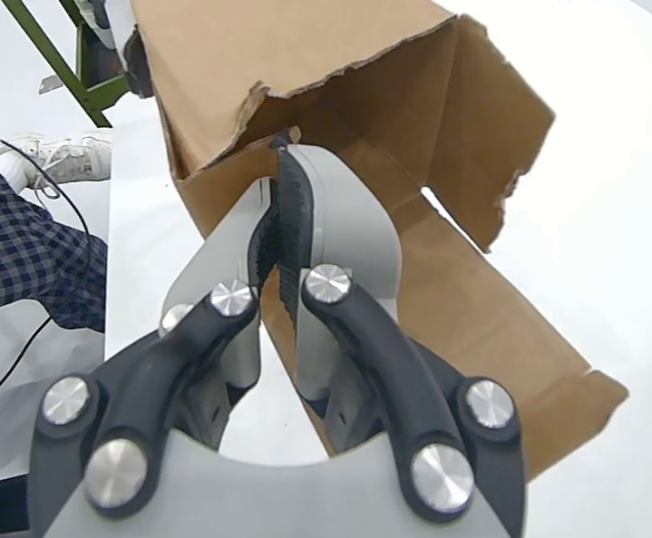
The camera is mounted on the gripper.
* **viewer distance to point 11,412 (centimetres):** 62.5
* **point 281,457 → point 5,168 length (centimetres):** 56.8
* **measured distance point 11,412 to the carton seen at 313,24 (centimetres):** 73.8
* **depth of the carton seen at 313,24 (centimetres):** 11.0
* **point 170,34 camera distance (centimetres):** 11.5
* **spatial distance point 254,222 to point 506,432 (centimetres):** 6.6
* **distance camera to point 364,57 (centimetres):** 10.4
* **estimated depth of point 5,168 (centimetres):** 56.9
